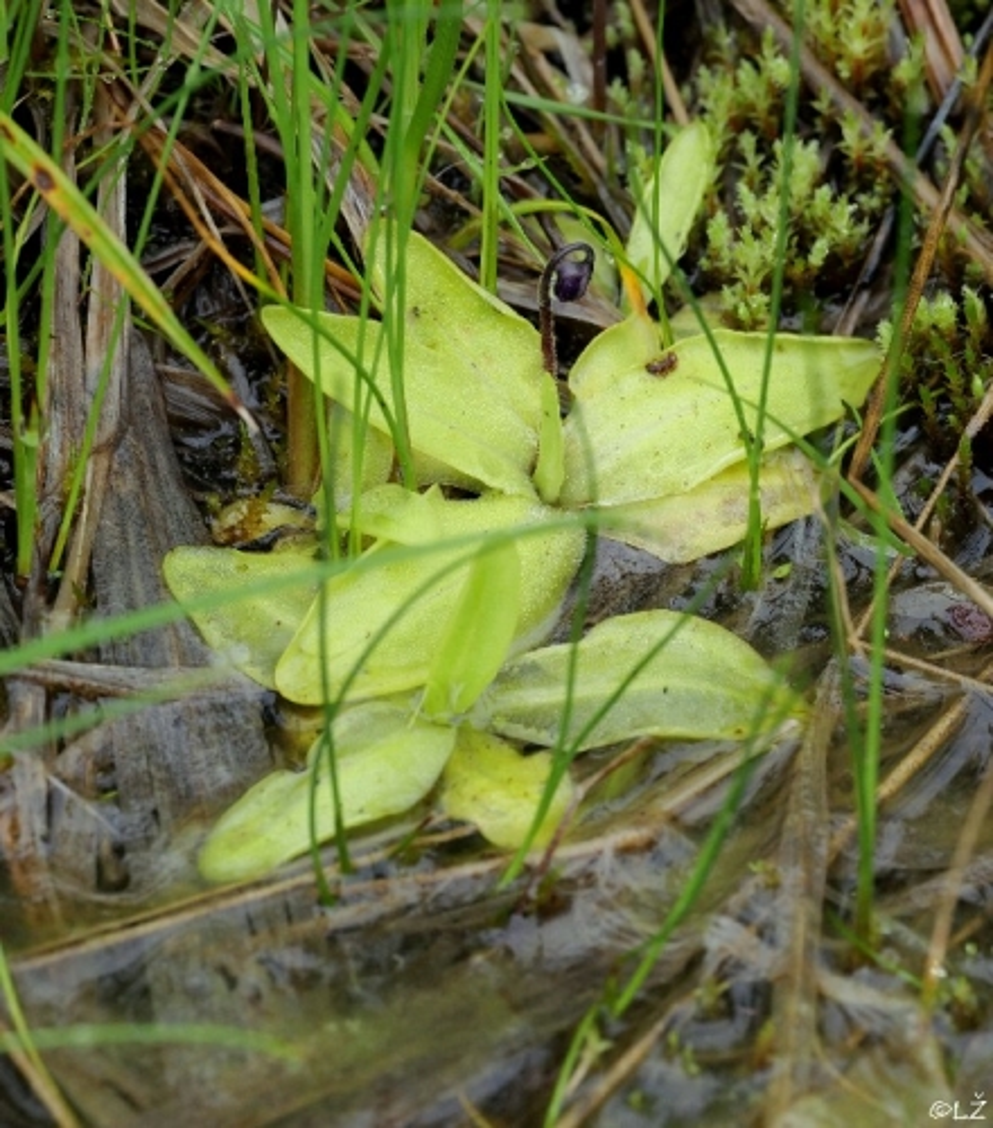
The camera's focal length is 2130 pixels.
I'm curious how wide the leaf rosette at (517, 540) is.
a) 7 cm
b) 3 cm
a

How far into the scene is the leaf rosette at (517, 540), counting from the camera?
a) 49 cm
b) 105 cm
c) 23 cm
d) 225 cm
c

